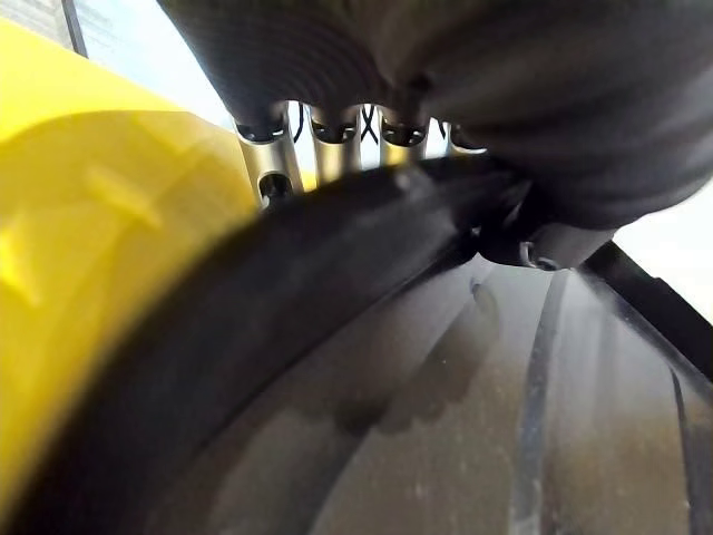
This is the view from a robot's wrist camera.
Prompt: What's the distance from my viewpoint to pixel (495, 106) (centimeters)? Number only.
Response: 6.2

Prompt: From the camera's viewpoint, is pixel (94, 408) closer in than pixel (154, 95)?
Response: yes

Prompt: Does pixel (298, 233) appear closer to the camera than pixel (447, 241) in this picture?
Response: yes

